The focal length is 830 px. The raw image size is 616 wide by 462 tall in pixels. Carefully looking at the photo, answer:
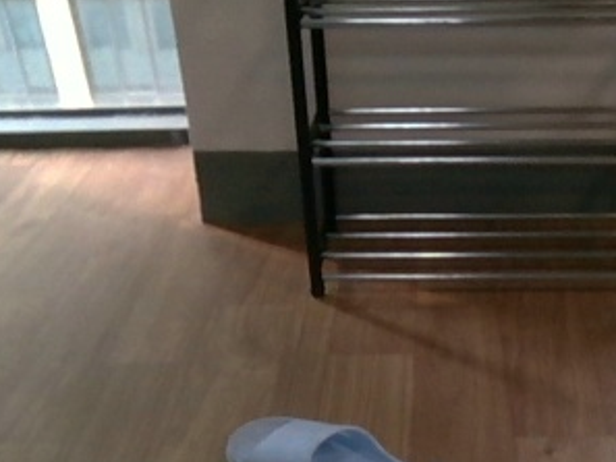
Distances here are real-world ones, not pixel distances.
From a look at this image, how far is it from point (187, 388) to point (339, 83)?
0.532 metres

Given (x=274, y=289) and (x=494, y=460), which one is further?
(x=274, y=289)

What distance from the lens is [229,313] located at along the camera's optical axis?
111.4 cm

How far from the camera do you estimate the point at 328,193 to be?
130.0cm

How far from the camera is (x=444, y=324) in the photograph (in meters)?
1.041

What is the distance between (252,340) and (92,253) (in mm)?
376

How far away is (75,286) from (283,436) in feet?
1.702

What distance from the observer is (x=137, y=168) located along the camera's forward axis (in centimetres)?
160.6

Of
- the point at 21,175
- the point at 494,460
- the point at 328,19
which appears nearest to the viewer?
the point at 494,460

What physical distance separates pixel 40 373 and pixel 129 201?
0.494 m

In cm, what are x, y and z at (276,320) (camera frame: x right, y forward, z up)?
(-3.9, 108.6, -11.7)

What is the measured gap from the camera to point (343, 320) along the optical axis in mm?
1070

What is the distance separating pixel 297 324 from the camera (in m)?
1.075

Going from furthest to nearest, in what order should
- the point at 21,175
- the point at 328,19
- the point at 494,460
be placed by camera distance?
the point at 21,175 → the point at 328,19 → the point at 494,460

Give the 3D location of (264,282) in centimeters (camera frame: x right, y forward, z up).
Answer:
(-5.9, 118.0, -7.4)

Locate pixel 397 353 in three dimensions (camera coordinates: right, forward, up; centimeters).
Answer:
(10.8, 99.0, -14.8)

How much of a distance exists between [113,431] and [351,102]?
0.617 m

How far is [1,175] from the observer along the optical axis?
1.627m

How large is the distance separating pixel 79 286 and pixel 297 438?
0.530 meters

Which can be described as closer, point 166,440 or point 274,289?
point 166,440

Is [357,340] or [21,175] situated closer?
[357,340]

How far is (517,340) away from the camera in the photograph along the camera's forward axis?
993 mm

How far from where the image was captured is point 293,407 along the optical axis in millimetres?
921
